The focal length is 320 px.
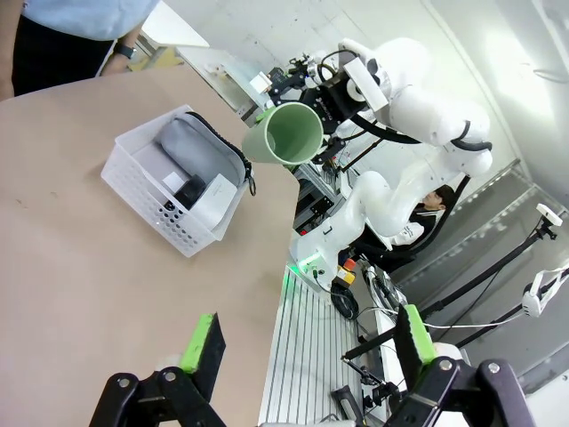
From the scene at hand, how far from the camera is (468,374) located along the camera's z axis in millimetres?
89

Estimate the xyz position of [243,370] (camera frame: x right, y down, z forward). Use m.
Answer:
(-0.061, 0.225, 0.440)

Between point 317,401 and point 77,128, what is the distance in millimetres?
795

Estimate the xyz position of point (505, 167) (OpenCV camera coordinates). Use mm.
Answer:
(2608, -599, 3159)

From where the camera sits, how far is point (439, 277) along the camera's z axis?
3225 millimetres

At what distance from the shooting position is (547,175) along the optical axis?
8.801ft

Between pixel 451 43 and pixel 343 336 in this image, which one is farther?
pixel 451 43

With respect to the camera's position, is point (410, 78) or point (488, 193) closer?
point (410, 78)

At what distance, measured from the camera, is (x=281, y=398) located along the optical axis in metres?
0.638

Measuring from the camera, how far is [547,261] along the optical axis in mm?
2391

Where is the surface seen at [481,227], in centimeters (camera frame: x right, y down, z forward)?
(222.2, 10.0, 318.0)

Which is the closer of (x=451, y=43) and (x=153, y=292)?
(x=153, y=292)

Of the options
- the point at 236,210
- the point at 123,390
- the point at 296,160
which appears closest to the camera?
the point at 123,390

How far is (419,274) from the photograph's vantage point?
3.437 metres

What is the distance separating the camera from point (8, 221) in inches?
10.75

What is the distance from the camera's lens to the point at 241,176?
630 mm

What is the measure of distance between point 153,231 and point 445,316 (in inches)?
125.20

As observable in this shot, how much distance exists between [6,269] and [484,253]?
12.053 feet

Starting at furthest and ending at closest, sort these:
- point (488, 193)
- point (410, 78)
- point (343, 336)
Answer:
point (488, 193) > point (343, 336) > point (410, 78)

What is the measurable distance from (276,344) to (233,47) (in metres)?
3.124

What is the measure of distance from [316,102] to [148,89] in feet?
1.553

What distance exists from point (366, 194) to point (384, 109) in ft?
1.425

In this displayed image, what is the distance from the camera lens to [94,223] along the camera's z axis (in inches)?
15.17
